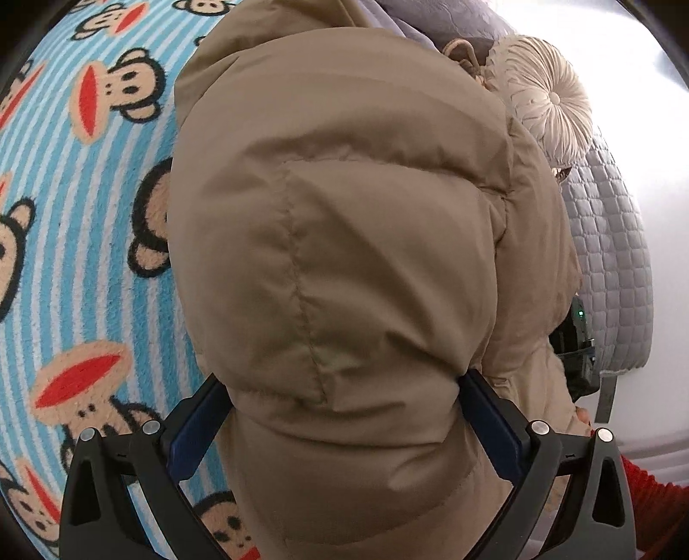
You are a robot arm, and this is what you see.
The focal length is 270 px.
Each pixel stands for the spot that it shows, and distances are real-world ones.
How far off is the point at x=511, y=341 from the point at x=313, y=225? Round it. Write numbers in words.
ten centimetres

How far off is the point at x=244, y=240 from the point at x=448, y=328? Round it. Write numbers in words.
six centimetres

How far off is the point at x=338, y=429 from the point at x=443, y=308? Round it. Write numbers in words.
five centimetres

